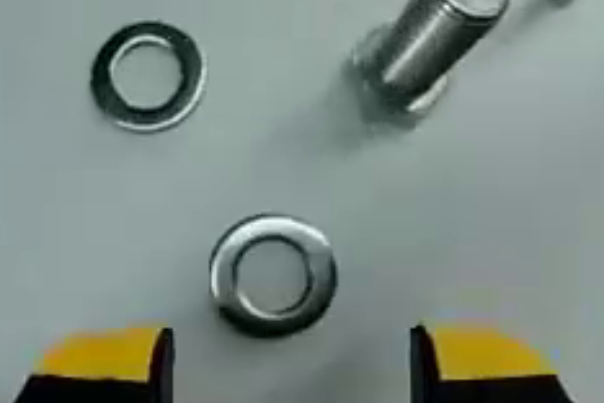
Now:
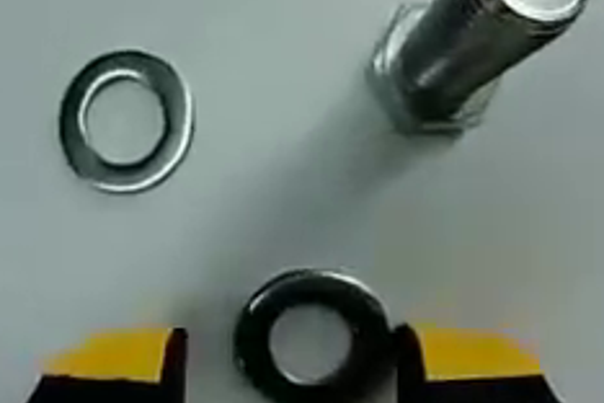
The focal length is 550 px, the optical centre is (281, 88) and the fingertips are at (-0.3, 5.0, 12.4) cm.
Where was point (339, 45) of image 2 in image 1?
[326, 42]
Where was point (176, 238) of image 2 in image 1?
[179, 184]
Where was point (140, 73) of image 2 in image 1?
[166, 41]
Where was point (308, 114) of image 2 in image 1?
[297, 91]
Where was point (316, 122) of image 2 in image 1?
[302, 98]
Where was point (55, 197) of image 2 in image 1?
[81, 132]
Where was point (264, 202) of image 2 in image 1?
[254, 154]
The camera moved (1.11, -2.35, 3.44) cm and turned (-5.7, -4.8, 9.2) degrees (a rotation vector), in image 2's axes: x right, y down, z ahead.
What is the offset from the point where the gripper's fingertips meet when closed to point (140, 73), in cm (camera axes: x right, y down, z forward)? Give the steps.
In image 1: (166, 41)
Lens distortion: small
With the camera's turn undone = (166, 41) rotated by (5.7, 4.8, -9.2) degrees = (202, 2)
Disparity in y = 2 - 73 = -71 px
Pixels from centre = 2 - 88 = -86 px
Depth = (focal length * move down - pixels from centre * move ahead) / disparity = (550 * (-2.35) - (-86) * 3.44) / (-71) = (-1292.5 - (-295.84)) / (-71) = -996.66 / (-71) = 14.0 cm
Right of the camera = (x - centre x) * depth / focal length = (140 - 281) * 14.0 / 550 = -3.6 cm
Down from the camera = (y - centre y) * depth / focal length = (73 - 88) * 14.0 / 550 = -0.4 cm
From the fingertips = (right, down, depth) - fingertips = (-3.6, -0.4, 14.0) - (-0.3, 5.0, 12.4) = (-3.3, -5.4, 1.6) cm
Between the fingers? no
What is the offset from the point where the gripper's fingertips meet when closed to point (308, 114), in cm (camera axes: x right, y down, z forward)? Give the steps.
In image 1: (297, 91)
Lens distortion: small
With the camera's turn undone = (297, 91) rotated by (5.7, 4.8, -9.2) degrees = (339, 30)
Disparity in y = 30 - 114 = -84 px
Pixels from centre = 30 - 88 = -58 px
Depth = (focal length * move down - pixels from centre * move ahead) / disparity = (550 * (-2.35) - (-58) * 3.44) / (-84) = (-1292.5 - (-199.52)) / (-84) = -1092.98 / (-84) = 13.0 cm
Right of the camera = (x - centre x) * depth / focal length = (308 - 281) * 13.0 / 550 = 0.6 cm
Down from the camera = (y - centre y) * depth / focal length = (114 - 88) * 13.0 / 550 = 0.6 cm
From the fingertips = (right, down, depth) - fingertips = (0.6, 0.6, 13.0) - (-0.3, 5.0, 12.4) = (0.9, -4.4, 0.6) cm
Between the fingers? no
